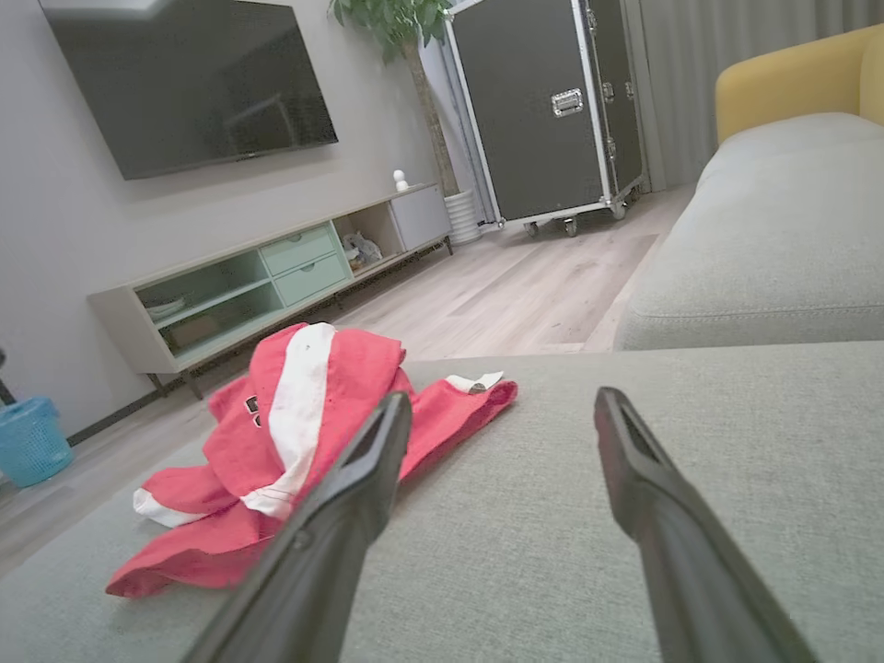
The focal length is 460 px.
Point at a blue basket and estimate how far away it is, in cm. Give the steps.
Position in the image: (14, 436)
Endpoints: (3, 408), (33, 483)
Size in pixels = sqrt((33 - 3)**2 + (483 - 408)**2) = 81 px
Real size ~ 28.8 cm
Depth = focal length * real size / size in pixels = 460 * 28.8 / 81 = 163.6 cm
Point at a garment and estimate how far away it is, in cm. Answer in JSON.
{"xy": [288, 411], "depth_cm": 35.7}
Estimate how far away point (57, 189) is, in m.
1.66
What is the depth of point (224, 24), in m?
2.07
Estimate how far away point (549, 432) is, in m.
0.32
